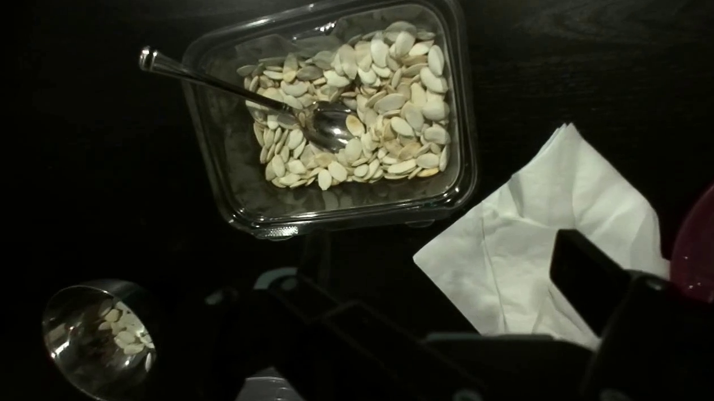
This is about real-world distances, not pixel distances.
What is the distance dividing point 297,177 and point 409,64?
12.4 cm

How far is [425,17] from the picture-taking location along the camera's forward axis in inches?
9.89

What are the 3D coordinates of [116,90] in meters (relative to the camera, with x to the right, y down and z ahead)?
(-0.212, -0.098, 0.369)

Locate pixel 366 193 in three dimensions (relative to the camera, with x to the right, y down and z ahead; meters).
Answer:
(0.007, -0.005, 0.310)

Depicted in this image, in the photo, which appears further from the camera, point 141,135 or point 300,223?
point 141,135

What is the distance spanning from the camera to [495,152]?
30.8 cm

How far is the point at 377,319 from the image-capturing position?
3.69 inches

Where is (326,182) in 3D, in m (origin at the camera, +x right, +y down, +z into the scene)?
(-0.024, -0.014, 0.322)

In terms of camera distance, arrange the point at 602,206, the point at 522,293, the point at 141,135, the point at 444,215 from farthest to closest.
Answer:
the point at 141,135, the point at 522,293, the point at 602,206, the point at 444,215

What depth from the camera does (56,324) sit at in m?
0.39

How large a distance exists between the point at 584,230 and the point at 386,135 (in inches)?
6.43

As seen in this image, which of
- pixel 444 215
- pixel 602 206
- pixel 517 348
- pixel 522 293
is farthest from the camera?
pixel 522 293

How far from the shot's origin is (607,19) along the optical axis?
0.880 ft

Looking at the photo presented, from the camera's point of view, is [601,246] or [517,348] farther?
[601,246]

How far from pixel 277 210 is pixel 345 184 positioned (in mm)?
55

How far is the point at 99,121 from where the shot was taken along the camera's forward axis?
0.38 metres

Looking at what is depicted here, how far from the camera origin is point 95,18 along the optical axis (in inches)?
13.98

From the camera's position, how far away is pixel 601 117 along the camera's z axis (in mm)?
285

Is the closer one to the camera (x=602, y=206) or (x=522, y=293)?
(x=602, y=206)

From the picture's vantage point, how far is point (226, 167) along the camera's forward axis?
303 mm

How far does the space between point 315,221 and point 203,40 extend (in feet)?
0.45

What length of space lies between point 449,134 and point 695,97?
0.16 m

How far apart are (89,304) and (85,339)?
34 millimetres
